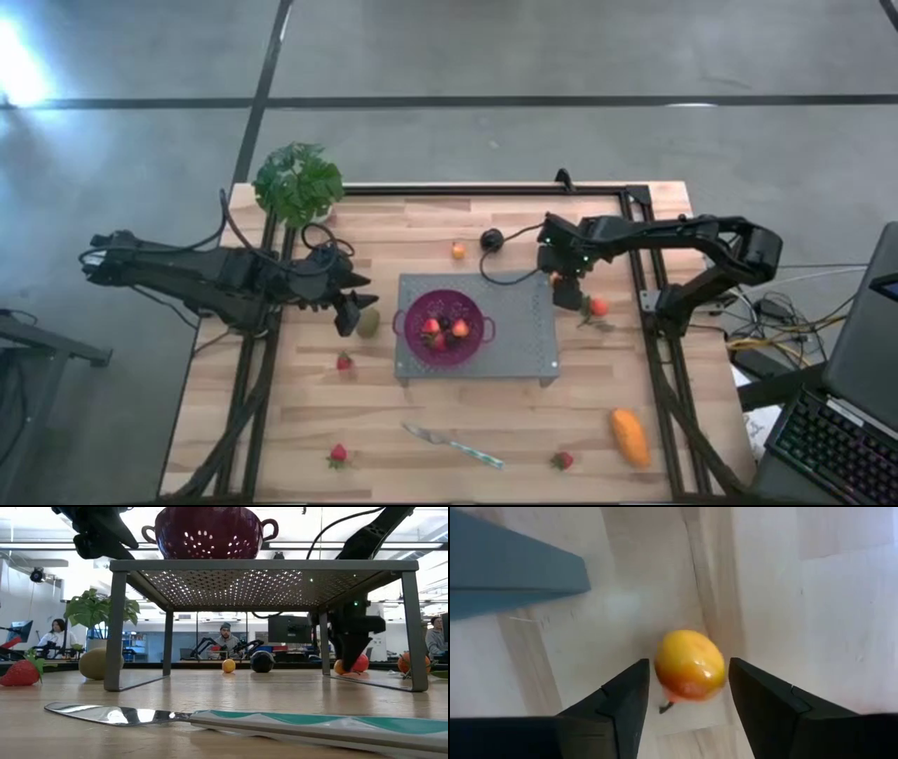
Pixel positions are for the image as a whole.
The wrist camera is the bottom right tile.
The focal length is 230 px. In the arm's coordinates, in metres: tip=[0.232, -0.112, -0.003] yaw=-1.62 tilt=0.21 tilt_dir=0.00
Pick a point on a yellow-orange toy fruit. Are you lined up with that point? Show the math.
Yellow-orange toy fruit: at (690, 664)
Where the gripper would land: (695, 670)
Error right in the picture ≈ -0.003 m
Error up in the picture ≈ 0.007 m
Picture right, in the arm's axes = (cos(yaw), sin(yaw)) = (cos(-1.62), sin(-1.62)) = (-0.049, -0.999)
Picture up, in the arm's axes = (-sin(yaw), cos(yaw)) = (0.999, -0.049)
Move = error right × picture right + error up × picture up = -0.003 × (-0.049, -0.999) + 0.007 × (0.999, -0.049) = (0.007, 0.003) m
Goal = tip + move = (0.232, -0.112) + (0.007, 0.003) = (0.239, -0.109) m
Distance to move = √(0.007² + 0.003²) = 0.008 m
Lined up (within 0.02 m)? 0.008 < 0.02, so yes
